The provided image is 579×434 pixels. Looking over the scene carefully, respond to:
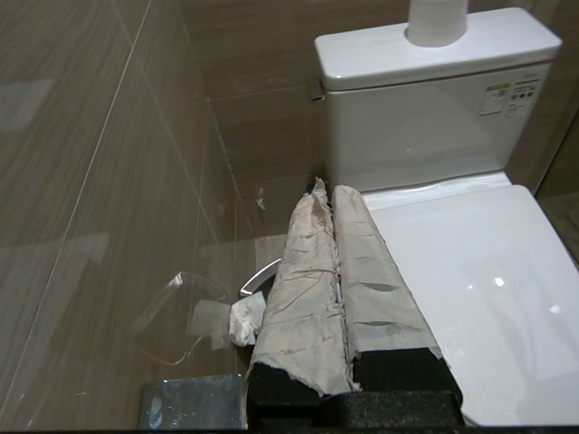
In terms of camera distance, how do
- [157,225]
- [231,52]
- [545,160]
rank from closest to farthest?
[157,225] < [231,52] < [545,160]

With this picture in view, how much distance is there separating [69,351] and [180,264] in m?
0.293

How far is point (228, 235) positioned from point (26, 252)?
2.431 feet

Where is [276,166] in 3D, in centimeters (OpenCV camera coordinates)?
(-4.1, -15.2, 118.0)

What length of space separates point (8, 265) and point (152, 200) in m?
0.274

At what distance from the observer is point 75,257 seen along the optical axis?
0.315 meters

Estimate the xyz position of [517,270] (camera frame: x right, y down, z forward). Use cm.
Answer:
(43.0, 10.1, 72.3)

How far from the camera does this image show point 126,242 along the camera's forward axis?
1.367 ft

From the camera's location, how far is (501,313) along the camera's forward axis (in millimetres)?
673

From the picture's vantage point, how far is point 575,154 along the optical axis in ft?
3.814

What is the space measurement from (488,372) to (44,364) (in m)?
0.621

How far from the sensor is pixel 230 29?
0.853 m

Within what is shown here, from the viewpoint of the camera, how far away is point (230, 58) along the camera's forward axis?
0.904 meters

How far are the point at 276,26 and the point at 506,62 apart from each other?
473 millimetres

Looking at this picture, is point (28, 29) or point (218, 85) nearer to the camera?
point (28, 29)

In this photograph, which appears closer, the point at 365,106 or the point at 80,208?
the point at 80,208

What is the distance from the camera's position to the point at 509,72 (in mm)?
716

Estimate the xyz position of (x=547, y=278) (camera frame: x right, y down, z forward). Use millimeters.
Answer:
(477, 113, 708)

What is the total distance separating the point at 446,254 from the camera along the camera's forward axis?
2.493 feet

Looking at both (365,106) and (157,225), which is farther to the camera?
(365,106)

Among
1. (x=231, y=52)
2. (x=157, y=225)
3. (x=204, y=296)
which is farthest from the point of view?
(x=231, y=52)

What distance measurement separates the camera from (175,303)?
21.28 inches

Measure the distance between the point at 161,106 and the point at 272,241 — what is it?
0.884 meters
